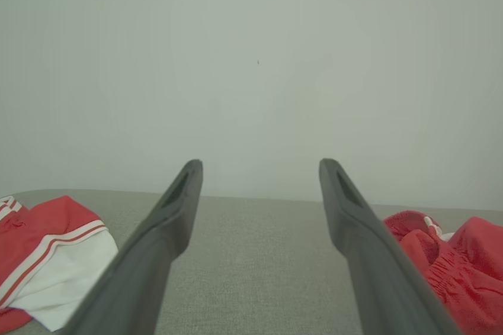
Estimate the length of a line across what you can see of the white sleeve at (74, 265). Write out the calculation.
Real size ≈ 11.5 cm
Edge pixels: (34, 317), (103, 229)
Size in pixels = √((103 - 34)² + (317 - 229)²) = 112 px
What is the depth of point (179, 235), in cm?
8.6
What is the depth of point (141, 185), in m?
0.67
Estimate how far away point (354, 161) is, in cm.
70.4
